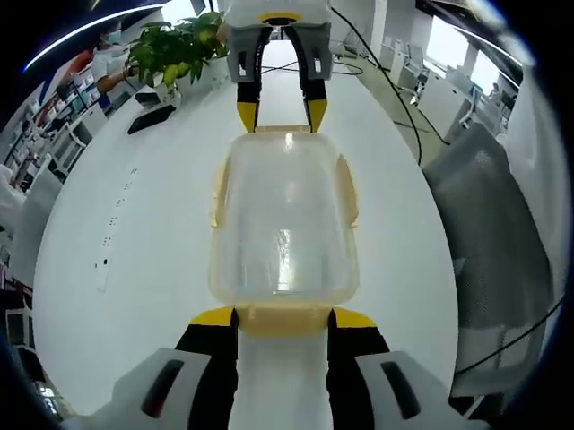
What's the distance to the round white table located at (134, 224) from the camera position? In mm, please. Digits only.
249
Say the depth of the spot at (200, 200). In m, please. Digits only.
0.266
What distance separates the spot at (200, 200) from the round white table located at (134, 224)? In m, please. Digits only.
0.133
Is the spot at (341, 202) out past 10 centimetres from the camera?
Yes.
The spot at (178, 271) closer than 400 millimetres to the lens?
Yes.
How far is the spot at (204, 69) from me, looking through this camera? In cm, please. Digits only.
39.2
